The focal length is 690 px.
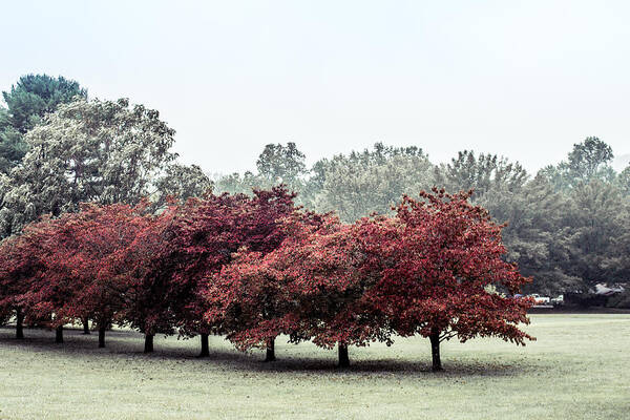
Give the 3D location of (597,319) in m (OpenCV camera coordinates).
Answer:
(21.68, 8.41, 52.72)

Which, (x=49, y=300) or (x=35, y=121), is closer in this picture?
(x=49, y=300)

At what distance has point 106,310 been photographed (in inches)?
1150

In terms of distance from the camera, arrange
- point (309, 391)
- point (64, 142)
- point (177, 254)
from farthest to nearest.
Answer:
point (64, 142), point (177, 254), point (309, 391)

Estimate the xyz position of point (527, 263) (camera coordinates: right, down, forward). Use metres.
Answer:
(20.65, 5.15, 66.81)

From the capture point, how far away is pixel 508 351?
28531mm

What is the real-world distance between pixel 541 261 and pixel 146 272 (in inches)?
1866

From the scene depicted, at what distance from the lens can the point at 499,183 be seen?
2805 inches

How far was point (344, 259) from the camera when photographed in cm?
2147

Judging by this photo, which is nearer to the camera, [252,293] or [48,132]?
[252,293]

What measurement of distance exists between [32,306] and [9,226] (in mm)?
20282

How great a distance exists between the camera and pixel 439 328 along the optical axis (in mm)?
20812

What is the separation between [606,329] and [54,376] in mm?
30999

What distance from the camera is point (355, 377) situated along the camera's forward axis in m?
20.2

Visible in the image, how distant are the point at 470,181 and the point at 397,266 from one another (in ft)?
176

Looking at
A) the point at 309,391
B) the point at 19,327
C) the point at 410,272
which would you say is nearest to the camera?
the point at 309,391

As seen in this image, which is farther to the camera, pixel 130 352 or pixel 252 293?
pixel 130 352

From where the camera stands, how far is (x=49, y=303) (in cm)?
2883

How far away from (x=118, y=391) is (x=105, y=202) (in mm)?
33731

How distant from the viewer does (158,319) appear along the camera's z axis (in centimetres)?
2731

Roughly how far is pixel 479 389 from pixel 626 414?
432 centimetres

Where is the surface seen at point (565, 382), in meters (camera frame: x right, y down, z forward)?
(6.60, 4.55, 18.12)

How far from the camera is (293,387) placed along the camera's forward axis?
18.0 metres
